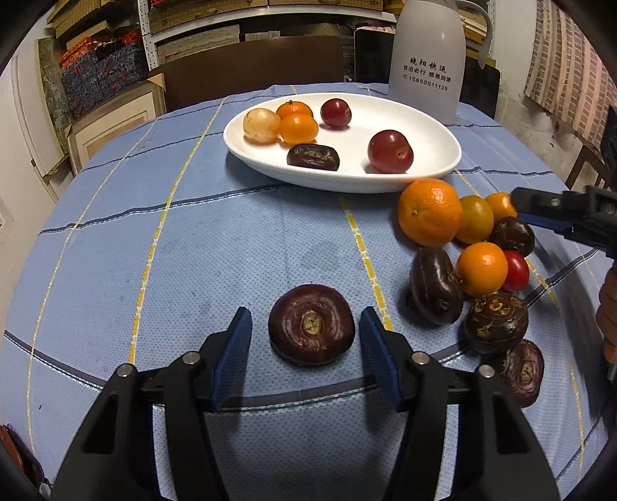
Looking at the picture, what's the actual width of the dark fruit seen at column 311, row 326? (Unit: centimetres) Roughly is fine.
4
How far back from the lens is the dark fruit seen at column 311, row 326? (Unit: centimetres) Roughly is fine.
10
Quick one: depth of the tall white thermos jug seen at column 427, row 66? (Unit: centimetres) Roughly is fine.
25
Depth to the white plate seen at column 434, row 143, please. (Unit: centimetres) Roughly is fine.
23
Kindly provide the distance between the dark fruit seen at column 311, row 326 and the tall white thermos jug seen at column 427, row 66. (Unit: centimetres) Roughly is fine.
41
